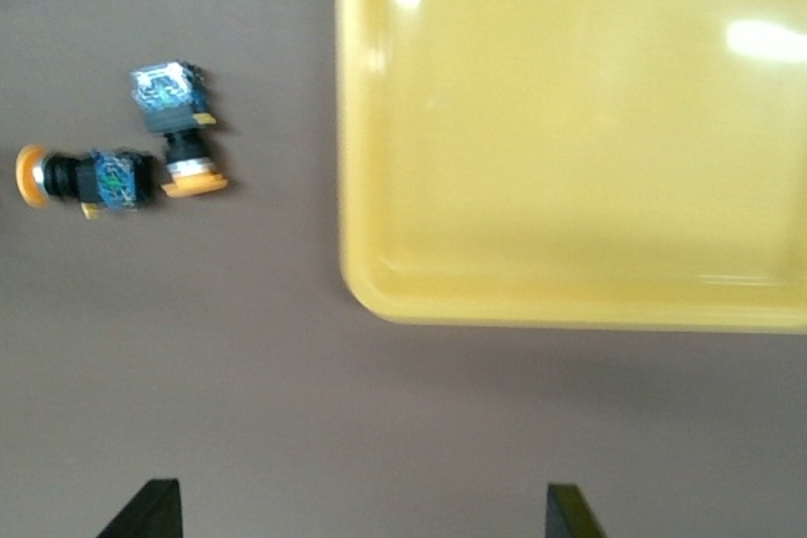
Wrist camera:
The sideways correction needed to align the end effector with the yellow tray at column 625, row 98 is 15.0 cm right.
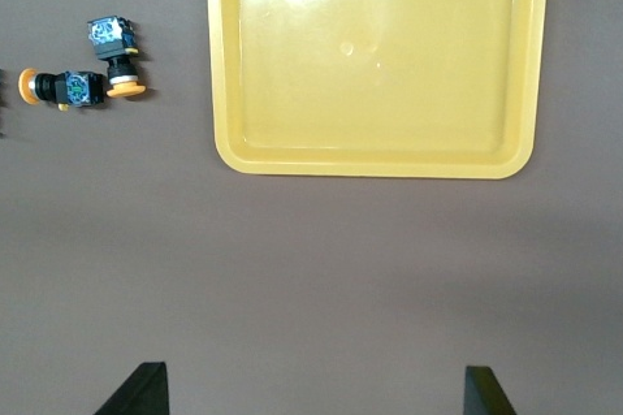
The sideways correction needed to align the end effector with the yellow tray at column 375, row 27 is 3.6 cm right.
